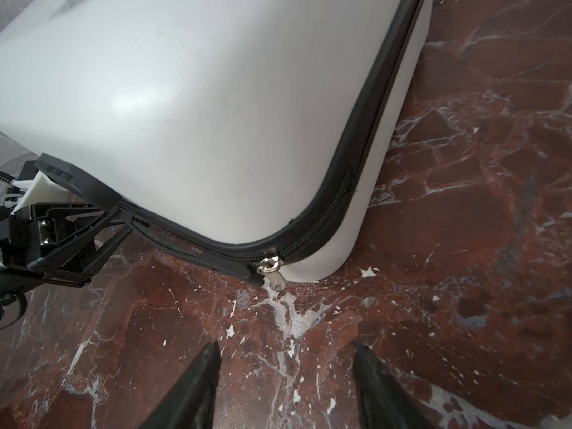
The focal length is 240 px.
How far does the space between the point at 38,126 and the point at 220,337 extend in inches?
8.16

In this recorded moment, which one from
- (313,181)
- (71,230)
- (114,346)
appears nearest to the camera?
(313,181)

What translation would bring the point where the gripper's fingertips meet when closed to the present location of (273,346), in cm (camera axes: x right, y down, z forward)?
(-0.9, 6.0, 12.3)

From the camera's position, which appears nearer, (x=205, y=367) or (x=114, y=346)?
(x=205, y=367)

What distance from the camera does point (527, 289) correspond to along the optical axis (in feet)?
0.56

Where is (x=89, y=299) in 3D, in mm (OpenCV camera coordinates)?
(-281, 113, 340)

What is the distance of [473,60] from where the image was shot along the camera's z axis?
27.1 cm

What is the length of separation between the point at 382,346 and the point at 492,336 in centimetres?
7.2

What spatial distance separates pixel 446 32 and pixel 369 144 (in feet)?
0.88

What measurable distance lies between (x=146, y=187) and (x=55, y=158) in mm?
83

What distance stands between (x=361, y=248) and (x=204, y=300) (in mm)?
176

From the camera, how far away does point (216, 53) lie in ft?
0.24

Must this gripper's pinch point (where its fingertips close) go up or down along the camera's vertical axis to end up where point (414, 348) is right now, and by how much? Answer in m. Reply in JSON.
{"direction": "down", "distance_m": 0.042}

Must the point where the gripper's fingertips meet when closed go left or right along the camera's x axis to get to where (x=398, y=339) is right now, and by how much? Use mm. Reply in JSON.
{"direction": "right", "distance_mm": 88}

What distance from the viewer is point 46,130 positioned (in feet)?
0.34

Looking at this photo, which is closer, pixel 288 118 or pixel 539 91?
pixel 288 118

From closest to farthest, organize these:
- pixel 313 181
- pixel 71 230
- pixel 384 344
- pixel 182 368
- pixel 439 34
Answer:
pixel 313 181
pixel 384 344
pixel 182 368
pixel 71 230
pixel 439 34

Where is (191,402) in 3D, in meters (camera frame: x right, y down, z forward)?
(-0.026, 0.049, 0.067)

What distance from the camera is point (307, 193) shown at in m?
0.12

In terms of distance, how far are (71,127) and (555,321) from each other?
0.28 m

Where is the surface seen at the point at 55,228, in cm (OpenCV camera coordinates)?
(-24.1, 1.3, 24.9)

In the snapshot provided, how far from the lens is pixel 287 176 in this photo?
10.6cm

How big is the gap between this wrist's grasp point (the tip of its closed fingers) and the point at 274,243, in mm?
49

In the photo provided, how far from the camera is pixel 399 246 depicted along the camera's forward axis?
0.21 m

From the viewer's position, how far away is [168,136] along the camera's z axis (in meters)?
0.08

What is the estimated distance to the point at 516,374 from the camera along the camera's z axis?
15.5 cm
